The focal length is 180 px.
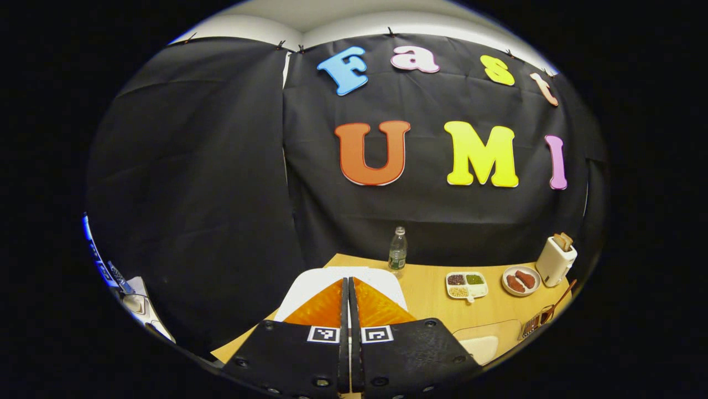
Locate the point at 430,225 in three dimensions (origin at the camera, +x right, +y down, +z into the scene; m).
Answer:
(0.304, 0.104, 0.642)

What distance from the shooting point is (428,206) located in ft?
2.074

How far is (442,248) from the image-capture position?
0.645 m

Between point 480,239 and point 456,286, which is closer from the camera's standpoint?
point 456,286

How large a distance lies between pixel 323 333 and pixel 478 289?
526 mm

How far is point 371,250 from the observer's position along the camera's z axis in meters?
0.733

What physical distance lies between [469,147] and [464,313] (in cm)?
62.8

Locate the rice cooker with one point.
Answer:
(310, 282)

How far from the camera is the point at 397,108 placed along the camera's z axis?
1.951 ft

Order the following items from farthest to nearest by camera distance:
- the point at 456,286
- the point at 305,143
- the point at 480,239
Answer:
the point at 305,143 > the point at 480,239 > the point at 456,286

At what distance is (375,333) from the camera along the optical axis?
63 mm

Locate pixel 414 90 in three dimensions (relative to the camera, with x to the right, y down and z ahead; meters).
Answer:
(0.247, -0.518, 0.552)

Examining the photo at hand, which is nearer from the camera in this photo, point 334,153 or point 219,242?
point 219,242

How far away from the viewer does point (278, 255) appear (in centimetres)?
75.3

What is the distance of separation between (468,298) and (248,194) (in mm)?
861

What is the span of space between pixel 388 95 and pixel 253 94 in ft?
1.909

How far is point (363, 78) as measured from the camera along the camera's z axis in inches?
23.65

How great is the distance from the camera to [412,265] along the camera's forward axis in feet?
1.970
